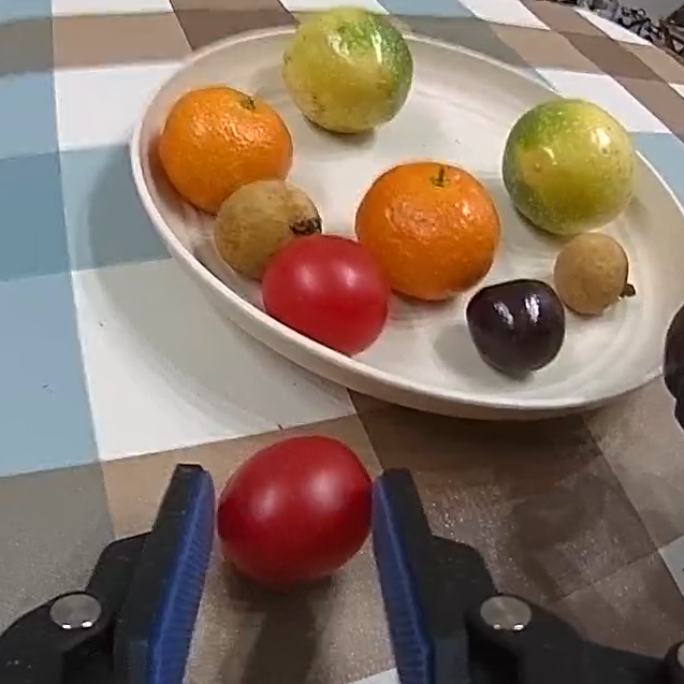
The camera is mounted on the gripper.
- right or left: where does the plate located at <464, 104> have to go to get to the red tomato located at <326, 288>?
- Left.
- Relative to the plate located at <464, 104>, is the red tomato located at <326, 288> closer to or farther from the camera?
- Closer.
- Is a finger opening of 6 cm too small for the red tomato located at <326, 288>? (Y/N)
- N.
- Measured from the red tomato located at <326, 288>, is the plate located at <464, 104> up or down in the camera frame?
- Up.
